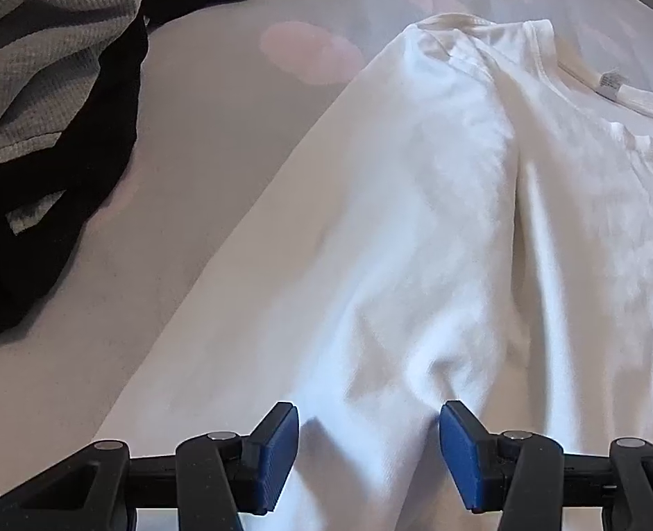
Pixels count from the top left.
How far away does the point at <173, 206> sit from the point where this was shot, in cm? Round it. 23
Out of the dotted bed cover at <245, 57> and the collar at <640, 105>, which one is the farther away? collar
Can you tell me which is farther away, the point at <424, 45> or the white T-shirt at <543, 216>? point at <424, 45>
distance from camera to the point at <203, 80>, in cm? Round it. 29
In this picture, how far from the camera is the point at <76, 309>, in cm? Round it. 19
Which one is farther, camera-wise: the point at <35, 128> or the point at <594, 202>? point at <594, 202>
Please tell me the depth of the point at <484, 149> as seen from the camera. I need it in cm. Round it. 26
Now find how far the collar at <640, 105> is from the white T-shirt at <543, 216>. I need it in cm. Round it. 31
